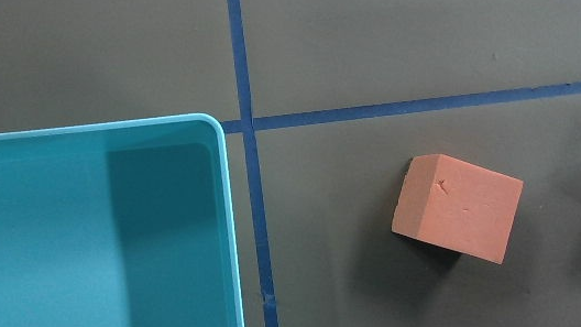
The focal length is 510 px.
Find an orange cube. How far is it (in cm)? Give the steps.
Pixel: (457, 205)
Endpoints: (401, 188), (512, 221)
Size in the image = sqrt((512 - 401)^2 + (221 - 188)^2) = 116 px
True size ≈ 8.0 cm
Distance from the camera = focal length * true size / size in the image = 510 * 8.0 / 116 = 35.2 cm
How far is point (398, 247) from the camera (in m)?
0.404
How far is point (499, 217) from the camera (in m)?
0.353
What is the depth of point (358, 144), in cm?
40.5
